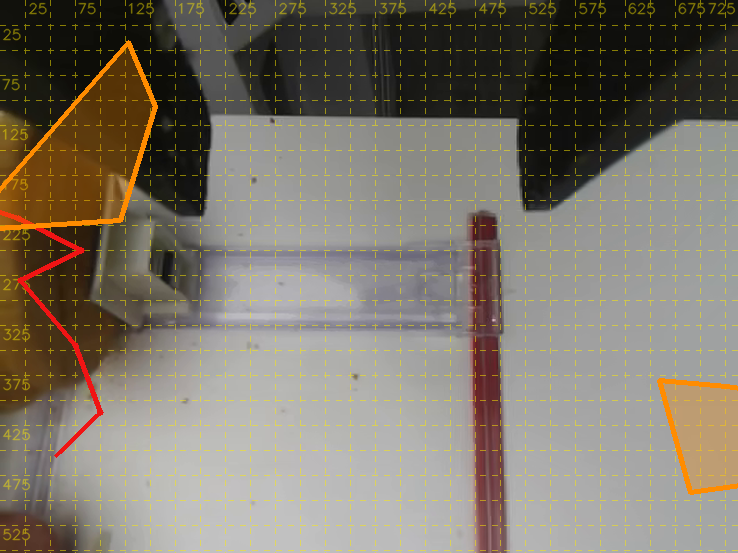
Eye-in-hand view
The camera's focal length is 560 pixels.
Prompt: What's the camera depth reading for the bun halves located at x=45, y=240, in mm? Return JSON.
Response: {"estimate_mm": 156}

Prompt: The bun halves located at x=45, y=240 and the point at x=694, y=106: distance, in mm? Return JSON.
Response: {"estimate_mm": 155}

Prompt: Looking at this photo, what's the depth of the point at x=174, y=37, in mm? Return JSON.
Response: {"estimate_mm": 104}

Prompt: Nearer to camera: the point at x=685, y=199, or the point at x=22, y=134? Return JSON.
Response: {"estimate": "point at x=22, y=134"}

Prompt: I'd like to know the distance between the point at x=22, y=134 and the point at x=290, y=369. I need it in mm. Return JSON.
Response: {"estimate_mm": 117}

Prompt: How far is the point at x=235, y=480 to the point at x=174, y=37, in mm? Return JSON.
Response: {"estimate_mm": 156}

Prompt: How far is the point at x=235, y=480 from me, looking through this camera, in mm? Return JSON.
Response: {"estimate_mm": 210}

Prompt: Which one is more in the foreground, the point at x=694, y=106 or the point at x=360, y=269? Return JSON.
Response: {"estimate": "point at x=694, y=106"}

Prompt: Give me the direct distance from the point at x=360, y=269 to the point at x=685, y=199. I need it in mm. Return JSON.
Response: {"estimate_mm": 139}

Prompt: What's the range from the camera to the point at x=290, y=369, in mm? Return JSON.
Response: {"estimate_mm": 221}

